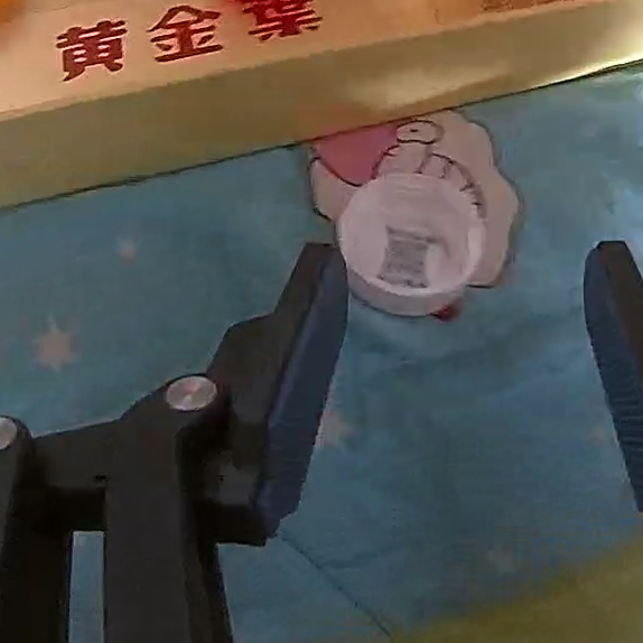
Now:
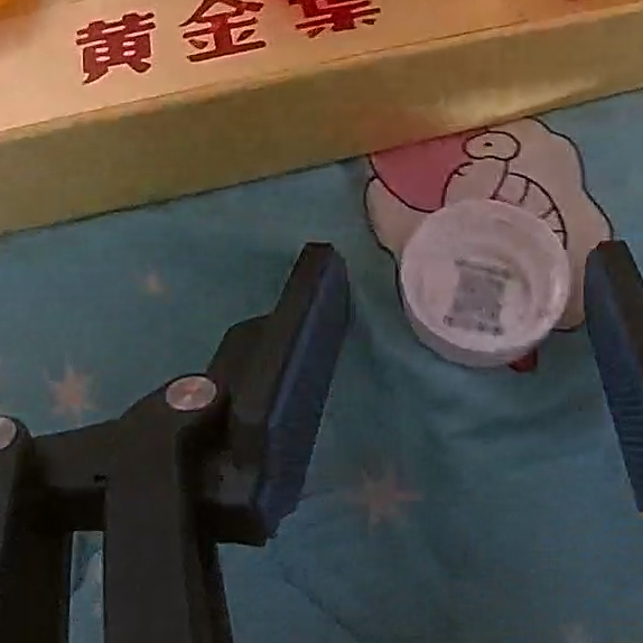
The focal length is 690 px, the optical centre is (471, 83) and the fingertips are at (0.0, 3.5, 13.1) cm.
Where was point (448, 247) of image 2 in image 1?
[379, 215]
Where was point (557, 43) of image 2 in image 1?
[474, 45]
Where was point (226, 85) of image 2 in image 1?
[189, 82]
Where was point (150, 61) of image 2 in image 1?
[122, 61]
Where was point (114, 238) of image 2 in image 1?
[92, 211]
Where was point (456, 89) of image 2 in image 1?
[387, 84]
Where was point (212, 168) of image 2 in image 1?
[177, 151]
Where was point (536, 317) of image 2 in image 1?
[455, 274]
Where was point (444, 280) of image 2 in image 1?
[375, 243]
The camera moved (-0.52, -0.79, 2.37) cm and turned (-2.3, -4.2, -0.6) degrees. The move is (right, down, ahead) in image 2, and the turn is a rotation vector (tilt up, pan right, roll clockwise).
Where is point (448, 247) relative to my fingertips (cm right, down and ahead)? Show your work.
Match in image 1: (379, 215)
Lens distortion: small
With the camera's turn undone = (379, 215) rotated by (2.3, 4.2, 0.6) degrees = (429, 185)
Parallax in y = 185 - 247 = -62 px
Pixels from centre = 185 - 83 = 102 px
Depth = (focal length * move down - pixels from centre * move ahead) / parallax = (690 * (-0.79) - 102 * 2.37) / (-62) = (-545.1 - 241.74) / (-62) = -786.84 / (-62) = 12.7 cm
Right of the camera = (x - centre x) * depth / focal length = (448 - 471) * 12.7 / 690 = -0.4 cm
Down from the camera = (y - centre y) * depth / focal length = (247 - 83) * 12.7 / 690 = 3.0 cm
From the fingertips = (right, down, depth) - fingertips = (-0.4, 3.0, 12.7) - (0.0, 3.5, 13.1) = (-0.4, -0.5, -0.4) cm
Between the fingers? yes
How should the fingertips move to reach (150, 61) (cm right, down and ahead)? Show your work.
Match in image 1: (122, 61)
Lens distortion: too large to triangulate
Estimated depth ~ 14.9 cm
Right of the camera ~ -7.5 cm
Down from the camera ~ -0.5 cm
From the fingertips = (right, down, depth) - fingertips = (-7.5, -0.5, 14.9) - (0.0, 3.5, 13.1) = (-7.5, -4.0, 1.8) cm
Between the fingers? no
